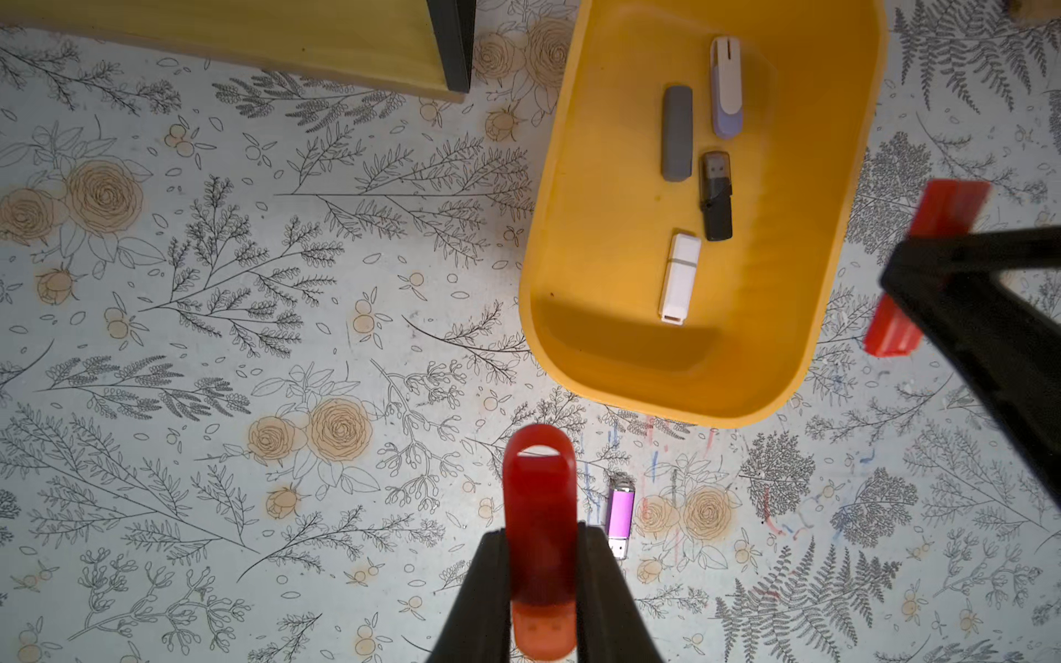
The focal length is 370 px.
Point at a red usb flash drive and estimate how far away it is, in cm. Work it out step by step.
Location: (539, 479)
Edge pixels: (508, 542), (576, 541)
Size in the image = sqrt((576 - 508)**2 + (542 - 541)**2) = 68 px
Physical size ~ 1.5 cm
Depth = focal length * physical size / size in the image = 370 * 1.5 / 68 = 8.2 cm
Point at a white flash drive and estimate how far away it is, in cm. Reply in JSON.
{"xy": [683, 258], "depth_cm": 24.5}
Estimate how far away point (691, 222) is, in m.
0.25
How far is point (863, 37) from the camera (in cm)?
20.6
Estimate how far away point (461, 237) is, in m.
0.24
